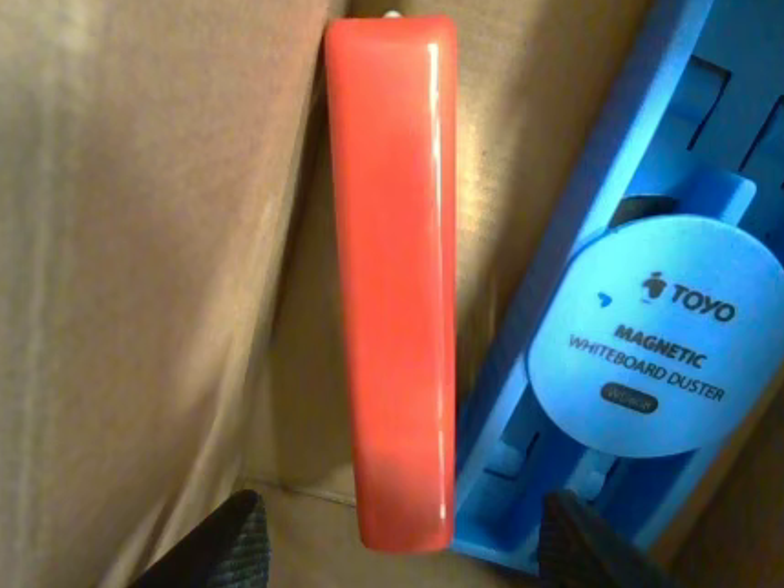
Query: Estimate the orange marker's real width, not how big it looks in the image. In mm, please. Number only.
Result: 20
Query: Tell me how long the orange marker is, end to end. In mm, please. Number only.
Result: 99
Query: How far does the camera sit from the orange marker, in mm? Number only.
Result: 94
